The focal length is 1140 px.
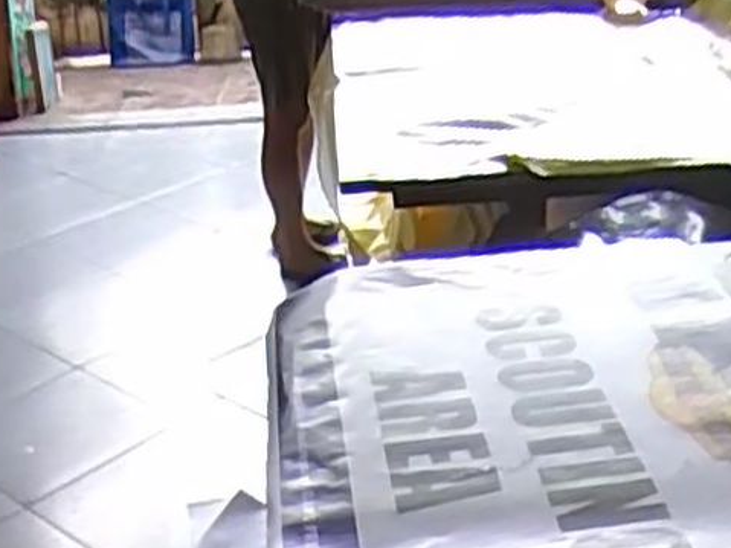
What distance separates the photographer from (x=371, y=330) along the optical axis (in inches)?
40.35

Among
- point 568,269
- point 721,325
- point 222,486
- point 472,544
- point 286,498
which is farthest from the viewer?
point 222,486

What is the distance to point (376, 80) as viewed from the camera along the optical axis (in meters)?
1.695

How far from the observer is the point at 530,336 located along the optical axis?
99.5 centimetres

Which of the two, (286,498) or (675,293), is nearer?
(286,498)

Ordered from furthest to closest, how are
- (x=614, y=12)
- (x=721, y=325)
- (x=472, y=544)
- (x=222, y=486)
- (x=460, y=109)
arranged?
(x=222, y=486)
(x=614, y=12)
(x=460, y=109)
(x=721, y=325)
(x=472, y=544)

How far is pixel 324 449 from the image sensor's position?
0.877m

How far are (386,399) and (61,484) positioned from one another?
63.67 inches

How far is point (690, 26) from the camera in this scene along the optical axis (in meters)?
1.853

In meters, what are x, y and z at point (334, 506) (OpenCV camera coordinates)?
(-0.021, 0.164, 0.814)

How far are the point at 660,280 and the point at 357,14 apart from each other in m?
1.233

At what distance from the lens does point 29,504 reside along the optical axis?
2.345m

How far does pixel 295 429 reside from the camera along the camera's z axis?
0.914 meters

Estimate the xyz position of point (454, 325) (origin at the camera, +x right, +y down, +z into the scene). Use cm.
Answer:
(7.9, 4.6, 101.7)

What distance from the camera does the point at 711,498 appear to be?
785mm

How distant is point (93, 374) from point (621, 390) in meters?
2.065

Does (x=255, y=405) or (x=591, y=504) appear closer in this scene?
(x=591, y=504)

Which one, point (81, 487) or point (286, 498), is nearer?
point (286, 498)

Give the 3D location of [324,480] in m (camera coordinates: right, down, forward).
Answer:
(-0.030, 0.151, 0.846)

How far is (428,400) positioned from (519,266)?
0.831 feet

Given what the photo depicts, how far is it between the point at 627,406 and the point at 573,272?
238 millimetres

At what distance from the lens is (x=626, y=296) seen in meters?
1.024

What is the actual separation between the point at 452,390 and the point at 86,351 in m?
2.062
